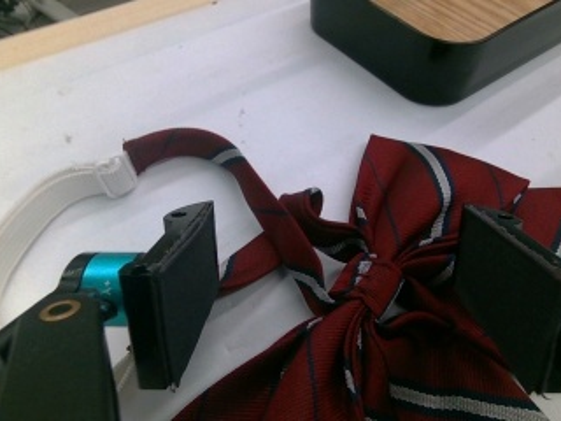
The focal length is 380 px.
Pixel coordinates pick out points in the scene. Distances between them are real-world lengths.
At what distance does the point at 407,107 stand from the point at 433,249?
0.083 meters

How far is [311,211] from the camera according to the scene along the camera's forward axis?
11.0 cm

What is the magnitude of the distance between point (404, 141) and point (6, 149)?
6.20 inches

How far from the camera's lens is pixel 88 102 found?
174mm

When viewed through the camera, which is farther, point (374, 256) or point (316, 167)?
point (316, 167)

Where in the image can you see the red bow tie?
(384, 290)

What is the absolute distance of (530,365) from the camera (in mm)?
65

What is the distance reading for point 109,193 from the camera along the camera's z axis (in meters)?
0.138

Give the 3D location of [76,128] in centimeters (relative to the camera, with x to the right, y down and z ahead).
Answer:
(-8.6, -3.4, 16.4)

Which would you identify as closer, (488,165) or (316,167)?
(488,165)

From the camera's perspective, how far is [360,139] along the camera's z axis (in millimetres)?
155

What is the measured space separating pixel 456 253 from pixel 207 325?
73mm

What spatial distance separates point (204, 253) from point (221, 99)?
0.335 feet

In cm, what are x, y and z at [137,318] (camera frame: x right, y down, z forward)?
(-2.5, 1.9, 6.8)

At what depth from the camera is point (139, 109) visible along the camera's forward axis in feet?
0.556

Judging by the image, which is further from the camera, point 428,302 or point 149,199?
point 149,199

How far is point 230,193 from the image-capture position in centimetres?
14.0

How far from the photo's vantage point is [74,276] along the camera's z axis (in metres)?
0.076
